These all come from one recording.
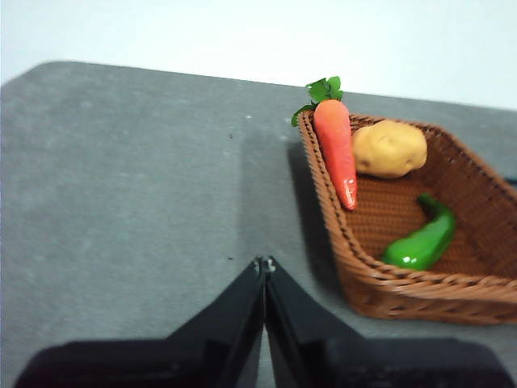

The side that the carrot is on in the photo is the right.
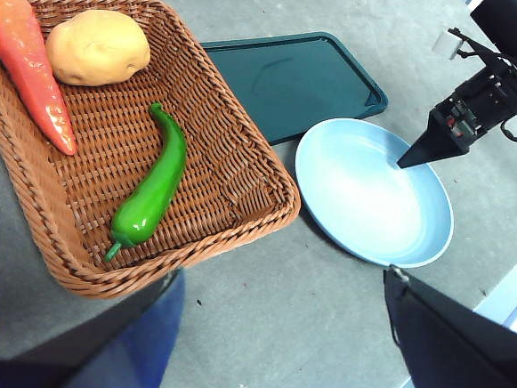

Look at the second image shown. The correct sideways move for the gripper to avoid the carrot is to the right.
